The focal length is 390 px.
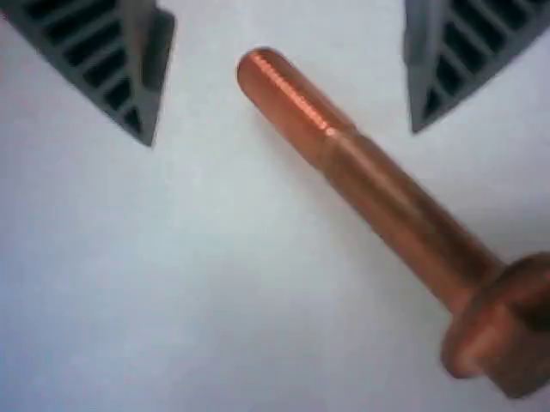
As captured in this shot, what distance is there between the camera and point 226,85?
13.0 cm

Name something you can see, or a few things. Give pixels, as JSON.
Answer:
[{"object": "copper bolt", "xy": [378, 206]}]

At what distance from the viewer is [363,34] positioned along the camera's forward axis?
0.134m

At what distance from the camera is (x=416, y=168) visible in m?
0.157

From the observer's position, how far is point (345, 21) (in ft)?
0.431

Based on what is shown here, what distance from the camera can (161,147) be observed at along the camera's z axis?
0.431 ft

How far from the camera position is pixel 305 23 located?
0.129m

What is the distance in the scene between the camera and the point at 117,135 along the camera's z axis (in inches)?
5.01
